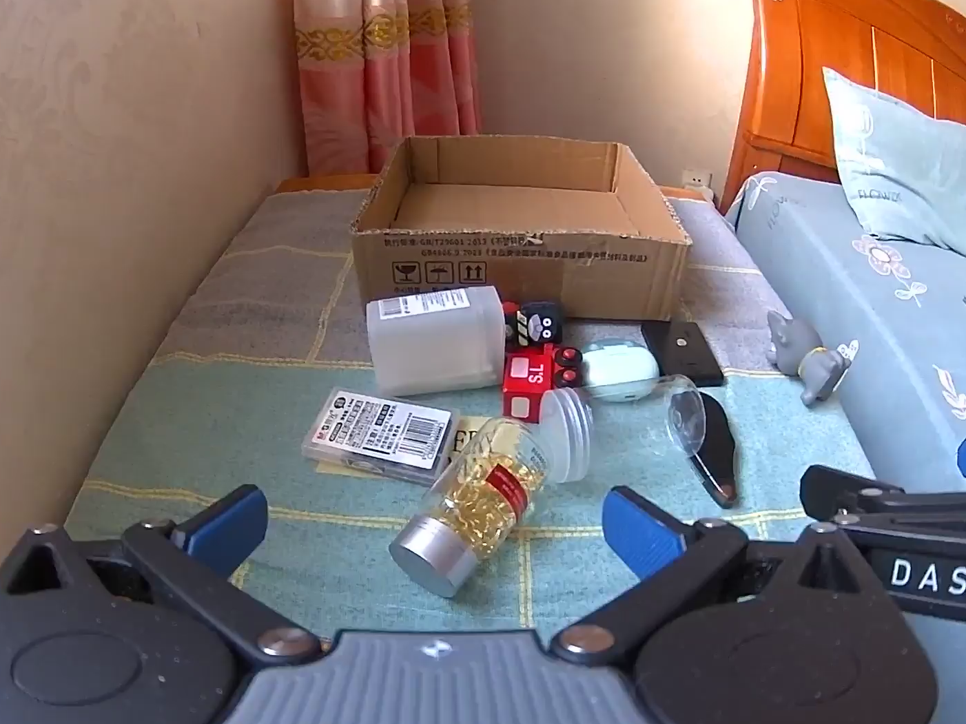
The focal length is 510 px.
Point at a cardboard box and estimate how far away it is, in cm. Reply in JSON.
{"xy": [528, 242], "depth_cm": 34.4}
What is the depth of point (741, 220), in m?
1.023
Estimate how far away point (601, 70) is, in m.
1.050
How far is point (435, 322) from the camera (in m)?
0.306
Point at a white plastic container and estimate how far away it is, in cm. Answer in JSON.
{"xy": [439, 339], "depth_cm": 30.9}
